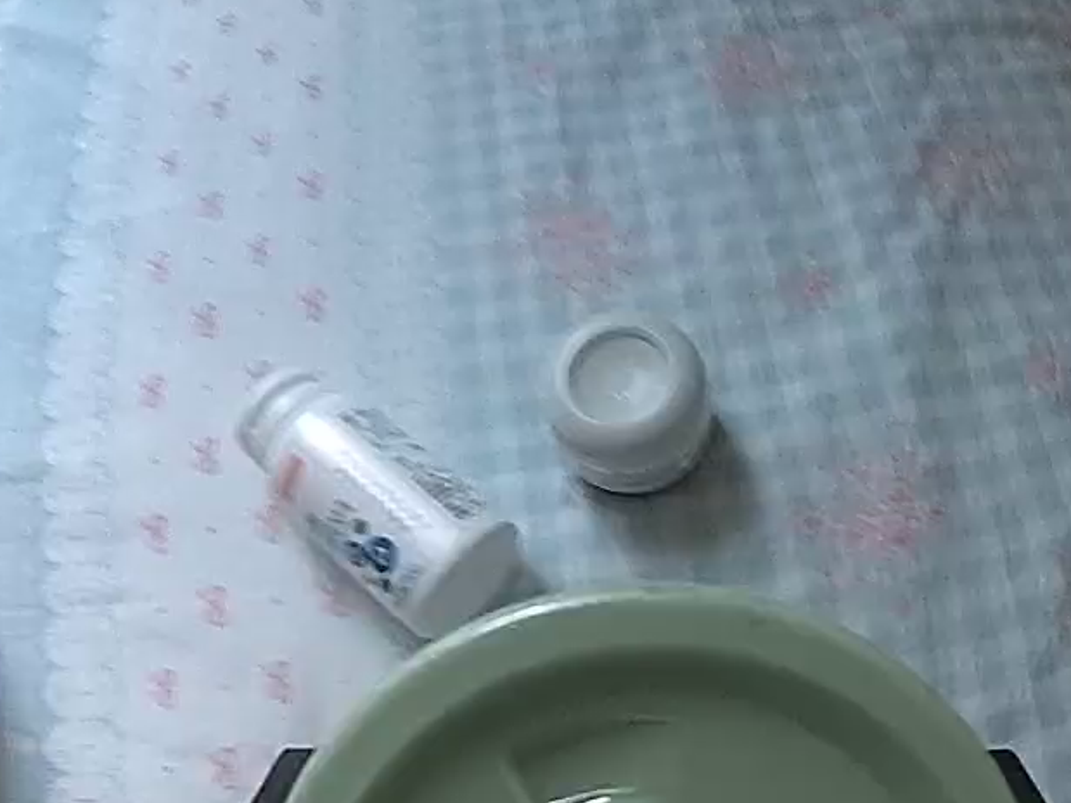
Question: If we want the small grey jar at (632, 407) and the white pill bottle at (390, 511) less likely to touch, which way should the white pill bottle at (390, 511) be nudged sideways in the picture, right or left?
Answer: left

Question: Copying the photo's arrangement of the small grey jar at (632, 407) and the white pill bottle at (390, 511) onto a shelf, which side would the white pill bottle at (390, 511) occupy, right or left?
Answer: left

